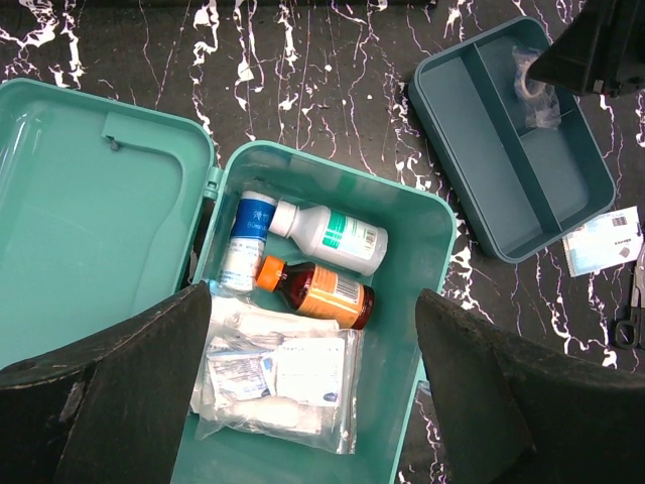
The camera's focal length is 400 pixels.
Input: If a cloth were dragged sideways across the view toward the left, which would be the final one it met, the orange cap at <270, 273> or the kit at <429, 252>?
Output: the orange cap
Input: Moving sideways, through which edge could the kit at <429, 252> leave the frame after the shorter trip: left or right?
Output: right
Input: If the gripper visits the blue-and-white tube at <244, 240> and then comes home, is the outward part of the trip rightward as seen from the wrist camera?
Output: no
